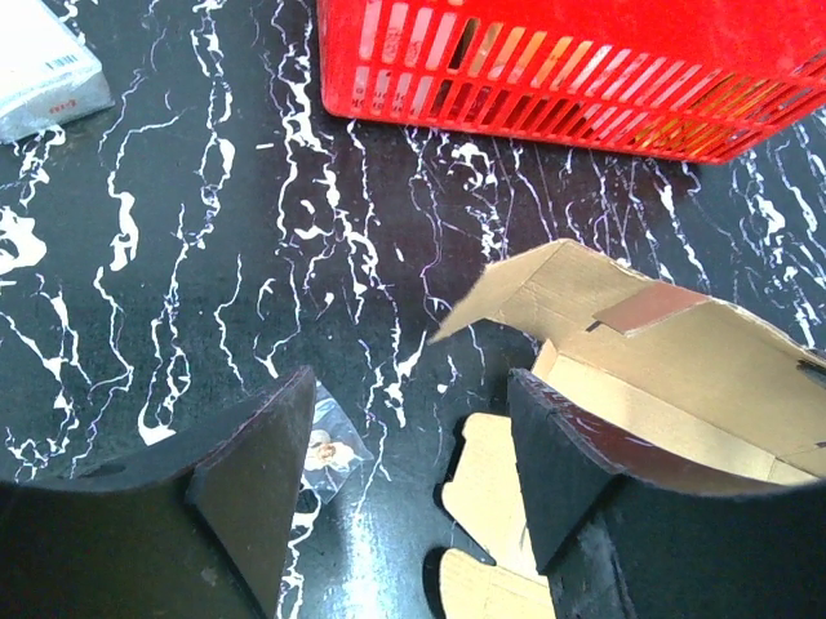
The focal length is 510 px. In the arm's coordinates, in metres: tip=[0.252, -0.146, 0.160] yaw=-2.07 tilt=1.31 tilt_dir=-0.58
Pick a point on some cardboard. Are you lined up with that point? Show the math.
Cardboard: at (669, 361)
Where the gripper would land if lowered straight down: (332, 455)
Gap right in the image ≈ 0.185 m
Gap up in the image ≈ 0.055 m
Image right, in the arm's axes = (cos(yaw), sin(yaw)) = (cos(-2.07), sin(-2.07)) = (-0.479, -0.878)
Image up, in the arm's axes = (-sin(yaw), cos(yaw)) = (0.878, -0.479)
Move = gap right × image right + gap up × image up = 0.185 × (-0.479, -0.878) + 0.055 × (0.878, -0.479) = (-0.040, -0.189) m
New position = tip + move = (0.252, -0.146) + (-0.040, -0.189) = (0.212, -0.335) m
Distance to move = √((-0.040)² + (-0.189)²) = 0.193 m
Lined up (within 0.02 m)? 0.193 ≥ 0.02, so no
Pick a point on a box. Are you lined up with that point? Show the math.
Box: at (53, 83)
Where the gripper would land if lowered straight down: (332, 455)
Gap right in the image ≈ -0.182 m
Gap up in the image ≈ 0.194 m
Image right, in the arm's axes = (cos(yaw), sin(yaw)) = (cos(-2.07), sin(-2.07)) = (-0.479, -0.878)
Image up, in the arm's axes = (-sin(yaw), cos(yaw)) = (0.878, -0.479)
Move = gap right × image right + gap up × image up = -0.182 × (-0.479, -0.878) + 0.194 × (0.878, -0.479) = (0.258, 0.067) m
New position = tip + move = (0.252, -0.146) + (0.258, 0.067) = (0.510, -0.079) m
Distance to move = √(0.258² + 0.067²) = 0.267 m
Lined up (within 0.02 m)? 0.267 ≥ 0.02, so no
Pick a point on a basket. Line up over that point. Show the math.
Basket: at (684, 80)
Where the gripper would land if lowered straight down: (332, 455)
Gap right in the image ≈ 0.214 m
Gap up in the image ≈ 0.257 m
Image right, in the arm's axes = (cos(yaw), sin(yaw)) = (cos(-2.07), sin(-2.07)) = (-0.479, -0.878)
Image up, in the arm's axes = (-sin(yaw), cos(yaw)) = (0.878, -0.479)
Move = gap right × image right + gap up × image up = 0.214 × (-0.479, -0.878) + 0.257 × (0.878, -0.479) = (0.123, -0.311) m
New position = tip + move = (0.252, -0.146) + (0.123, -0.311) = (0.375, -0.457) m
Distance to move = √(0.123² + (-0.311)²) = 0.334 m
Lined up before moving (within 0.02 m)? 0.334 ≥ 0.02, so no
